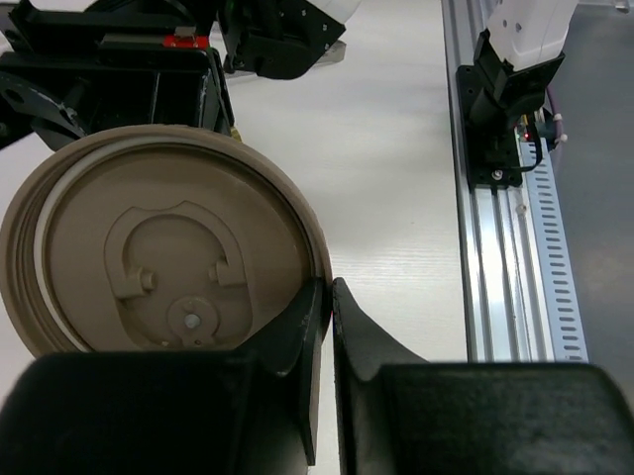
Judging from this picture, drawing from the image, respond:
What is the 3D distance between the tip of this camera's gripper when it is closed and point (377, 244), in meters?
0.330

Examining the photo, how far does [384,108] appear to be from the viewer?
1.793 feet

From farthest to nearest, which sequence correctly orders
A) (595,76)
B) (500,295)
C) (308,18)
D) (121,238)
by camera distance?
(595,76)
(500,295)
(308,18)
(121,238)

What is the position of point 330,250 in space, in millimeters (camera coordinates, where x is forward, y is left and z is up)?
(467, -10, -15)

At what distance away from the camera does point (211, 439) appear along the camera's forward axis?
0.031 metres

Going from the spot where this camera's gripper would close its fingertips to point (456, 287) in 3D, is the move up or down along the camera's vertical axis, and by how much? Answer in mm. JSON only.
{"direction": "down", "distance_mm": 39}

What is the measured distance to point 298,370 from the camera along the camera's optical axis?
0.068 meters

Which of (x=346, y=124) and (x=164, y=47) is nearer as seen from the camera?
(x=164, y=47)

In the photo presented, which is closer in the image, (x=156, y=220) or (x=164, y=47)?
(x=156, y=220)

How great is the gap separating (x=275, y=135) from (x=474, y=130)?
26.9cm

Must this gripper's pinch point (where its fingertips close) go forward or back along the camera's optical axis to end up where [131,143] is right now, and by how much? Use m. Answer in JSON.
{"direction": "back", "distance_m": 0.020}

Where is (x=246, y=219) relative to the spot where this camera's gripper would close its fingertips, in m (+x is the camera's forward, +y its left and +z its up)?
(-0.009, 0.028, 0.026)

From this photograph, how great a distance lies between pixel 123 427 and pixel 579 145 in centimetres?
64.8

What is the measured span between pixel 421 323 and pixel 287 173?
247 millimetres

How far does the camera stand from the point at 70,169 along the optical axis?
0.430ft

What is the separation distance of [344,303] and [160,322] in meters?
0.085

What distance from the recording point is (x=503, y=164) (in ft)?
1.641

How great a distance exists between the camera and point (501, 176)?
1.644ft

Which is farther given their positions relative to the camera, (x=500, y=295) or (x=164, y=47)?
(x=500, y=295)

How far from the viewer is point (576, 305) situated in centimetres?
45.4

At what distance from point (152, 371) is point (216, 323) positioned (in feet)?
0.418

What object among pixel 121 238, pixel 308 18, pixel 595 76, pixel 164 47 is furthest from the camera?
pixel 595 76

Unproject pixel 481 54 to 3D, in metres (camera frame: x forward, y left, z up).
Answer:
(0.439, -0.183, 0.210)

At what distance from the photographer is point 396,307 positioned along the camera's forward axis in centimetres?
44.6

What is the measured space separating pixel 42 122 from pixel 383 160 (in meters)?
0.393

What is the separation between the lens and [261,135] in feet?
1.707

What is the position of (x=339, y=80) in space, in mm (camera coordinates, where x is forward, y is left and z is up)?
(560, -25, 229)
